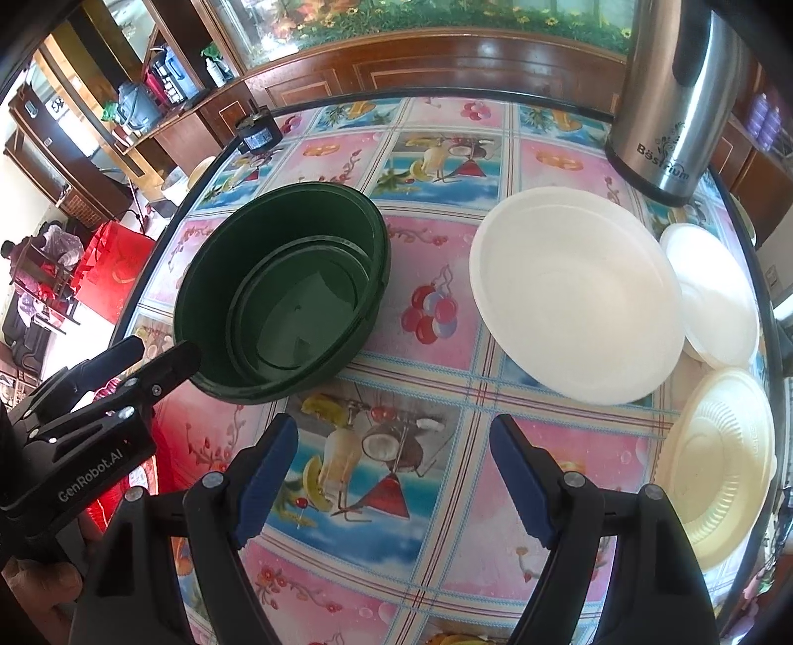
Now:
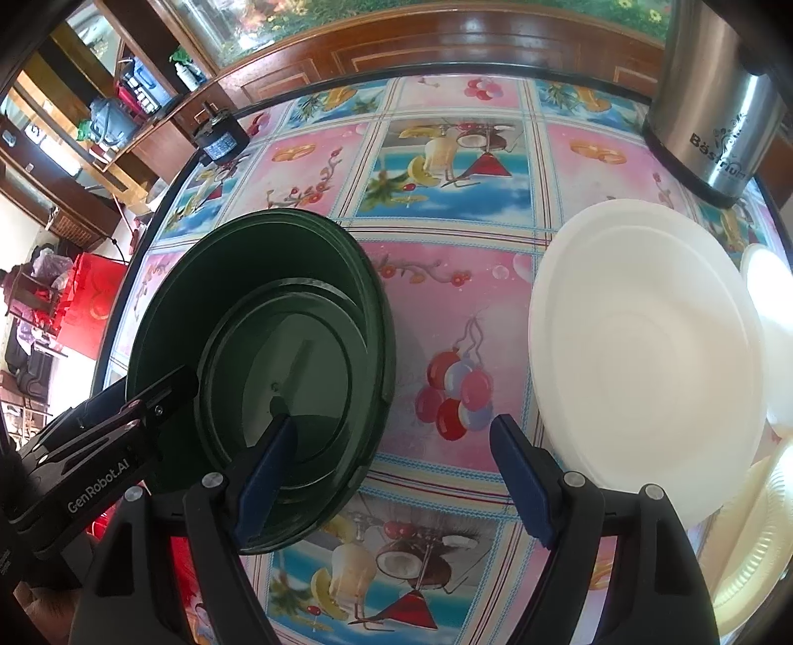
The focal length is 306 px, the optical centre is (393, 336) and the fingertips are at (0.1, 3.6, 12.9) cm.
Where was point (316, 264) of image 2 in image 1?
[339, 224]
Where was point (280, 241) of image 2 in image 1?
[314, 206]
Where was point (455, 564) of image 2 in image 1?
[426, 447]
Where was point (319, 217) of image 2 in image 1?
[349, 188]
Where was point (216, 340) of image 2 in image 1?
[248, 282]
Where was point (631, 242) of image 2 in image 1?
[561, 215]
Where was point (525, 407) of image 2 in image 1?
[481, 325]
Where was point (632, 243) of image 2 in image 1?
[562, 216]
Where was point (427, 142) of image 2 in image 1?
[426, 149]
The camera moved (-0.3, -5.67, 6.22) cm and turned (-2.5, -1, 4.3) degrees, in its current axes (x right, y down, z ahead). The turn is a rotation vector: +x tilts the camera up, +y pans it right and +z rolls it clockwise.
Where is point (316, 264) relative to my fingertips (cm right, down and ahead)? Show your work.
Match in image 1: (339, 224)
Lens distortion: too large to triangulate
Estimated depth: about 16.2 cm
Right of the camera: about -4.3 cm
Down from the camera: about -4.0 cm
From the fingertips = (right, down, depth) - fingertips = (-4.3, -4.0, 16.2) - (0.1, 3.6, 12.9) = (-4.4, -7.6, 3.3) cm
Would the fingertips close on that exact spot? no
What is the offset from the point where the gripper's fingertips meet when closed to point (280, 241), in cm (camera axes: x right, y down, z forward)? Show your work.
Match in image 1: (314, 206)
Lens distortion: too large to triangulate
Estimated depth: about 15.3 cm
Right of the camera: about -6.2 cm
Down from the camera: about -5.1 cm
From the fingertips = (right, down, depth) - fingertips = (-6.2, -5.1, 15.3) - (0.1, 3.6, 12.9) = (-6.3, -8.7, 2.4) cm
Would the fingertips close on that exact spot? no
